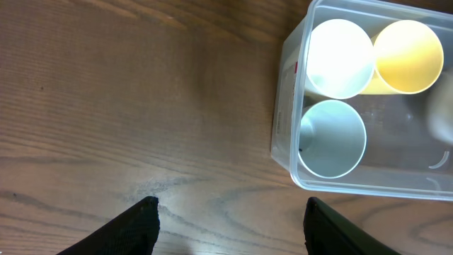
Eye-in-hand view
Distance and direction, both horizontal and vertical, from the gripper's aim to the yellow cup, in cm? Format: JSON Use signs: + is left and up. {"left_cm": -19.6, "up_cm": 4.3}
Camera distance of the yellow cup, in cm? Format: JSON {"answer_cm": 24.8}
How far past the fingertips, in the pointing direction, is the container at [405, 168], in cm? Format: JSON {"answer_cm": 20.6}
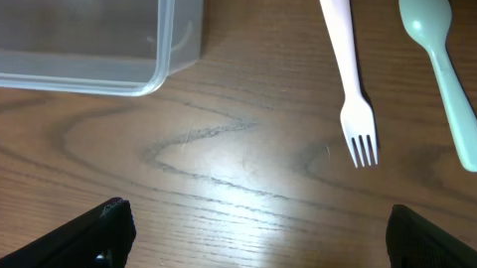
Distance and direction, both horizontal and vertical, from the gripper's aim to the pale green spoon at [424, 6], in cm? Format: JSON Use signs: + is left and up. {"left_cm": -12.1, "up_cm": 4.3}
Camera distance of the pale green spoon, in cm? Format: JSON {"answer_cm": 23.1}
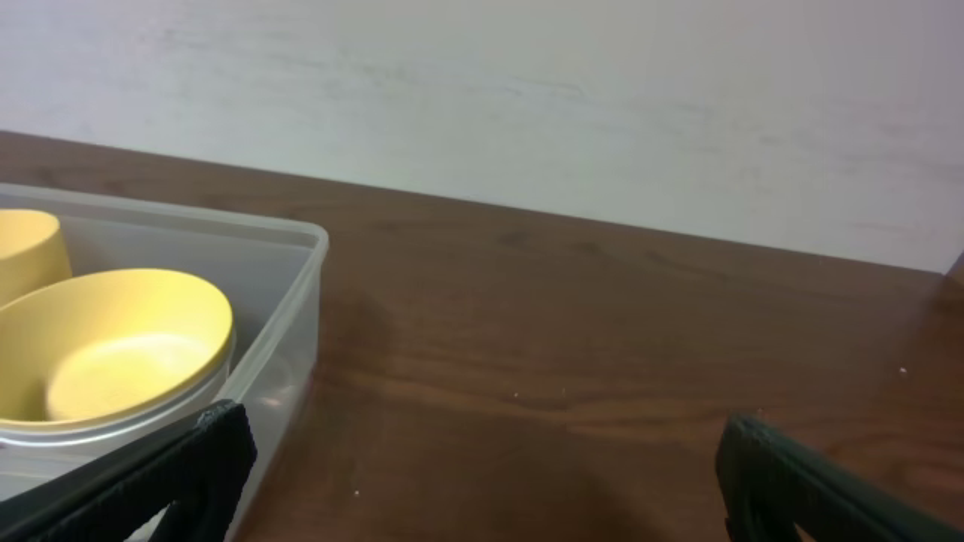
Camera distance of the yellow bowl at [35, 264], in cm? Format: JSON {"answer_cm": 26.9}
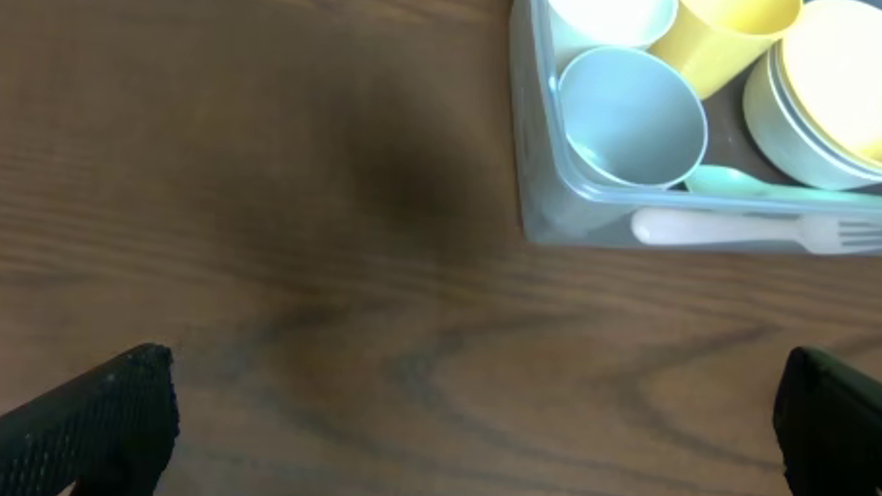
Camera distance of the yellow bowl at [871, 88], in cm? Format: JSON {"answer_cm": 39.9}
